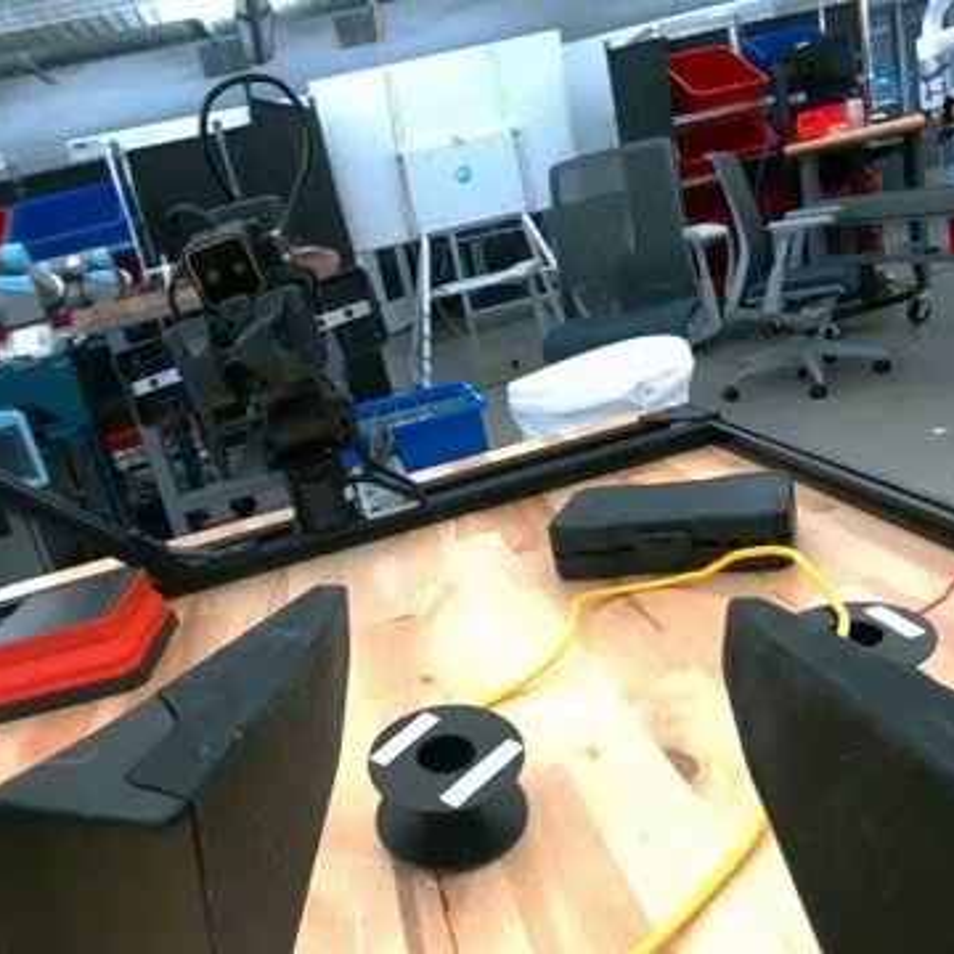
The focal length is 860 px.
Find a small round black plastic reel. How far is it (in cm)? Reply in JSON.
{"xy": [449, 751], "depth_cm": 37.9}
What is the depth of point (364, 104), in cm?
453.1
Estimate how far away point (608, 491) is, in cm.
63.0
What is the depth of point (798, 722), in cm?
8.7
